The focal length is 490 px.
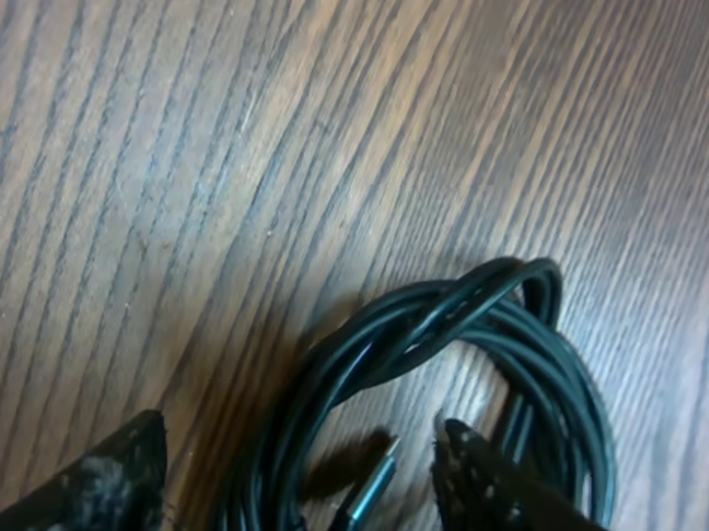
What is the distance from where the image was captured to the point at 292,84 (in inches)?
5.85

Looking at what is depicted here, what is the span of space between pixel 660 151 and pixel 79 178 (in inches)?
7.41

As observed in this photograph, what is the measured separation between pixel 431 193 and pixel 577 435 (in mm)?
85

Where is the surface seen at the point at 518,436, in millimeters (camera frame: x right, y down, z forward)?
(52, 55, 160)

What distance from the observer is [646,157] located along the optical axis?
0.174 meters

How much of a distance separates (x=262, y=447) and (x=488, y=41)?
0.144m

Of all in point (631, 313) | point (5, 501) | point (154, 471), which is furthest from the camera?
point (631, 313)

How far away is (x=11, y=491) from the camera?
5.12 inches

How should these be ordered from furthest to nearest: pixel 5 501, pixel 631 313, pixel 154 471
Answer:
pixel 631 313 > pixel 5 501 > pixel 154 471

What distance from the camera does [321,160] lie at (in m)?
0.150

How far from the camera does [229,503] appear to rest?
0.441 feet

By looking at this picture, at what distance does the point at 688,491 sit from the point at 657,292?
69 millimetres

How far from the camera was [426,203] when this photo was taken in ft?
0.516

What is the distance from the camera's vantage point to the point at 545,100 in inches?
6.55

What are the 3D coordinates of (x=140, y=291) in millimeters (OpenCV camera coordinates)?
(-63, 8, 138)

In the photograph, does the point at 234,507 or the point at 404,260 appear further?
the point at 404,260

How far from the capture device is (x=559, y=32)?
168 mm

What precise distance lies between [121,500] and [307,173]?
103mm

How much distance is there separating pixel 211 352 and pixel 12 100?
0.305 ft

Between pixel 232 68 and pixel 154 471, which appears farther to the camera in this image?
pixel 232 68

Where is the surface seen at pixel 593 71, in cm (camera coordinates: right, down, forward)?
(7.9, -6.5, 17.0)

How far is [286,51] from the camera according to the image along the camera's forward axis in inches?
5.84

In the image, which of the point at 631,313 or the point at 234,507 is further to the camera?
the point at 631,313
